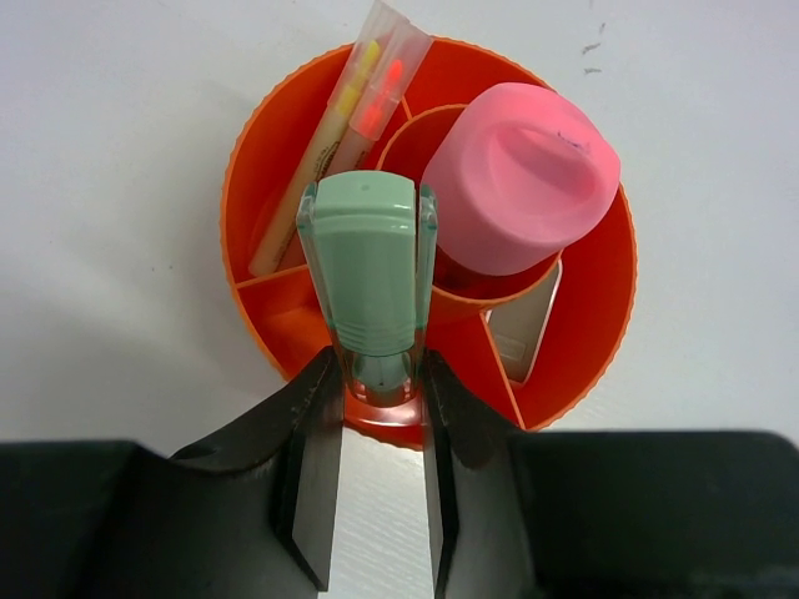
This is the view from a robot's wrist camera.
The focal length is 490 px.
Against the round orange tub at (587, 351), is the green bar at (363, 256) nearer to or farther from the camera? Choose closer or farther.
A. closer
B. farther
A
Thinking about the round orange tub at (587, 351), would the pink-capped tube at (517, 175) need to go farther away from the camera or closer to the camera to end up in the same spot?
A. closer
B. farther
B
Is the green bar at (363, 256) on the right-hand or left-hand side of the round orange tub at (587, 351) in this picture?
A. left
B. right
A
Which way along the image's horizontal axis does the green bar at (363, 256) need to go to meet the pink-capped tube at (517, 175)? Choose left or right.
A. right
B. left
A
To get the green bar at (363, 256) to the round orange tub at (587, 351), which way does it have to go in the frame: down or up?
A. up
B. down
B
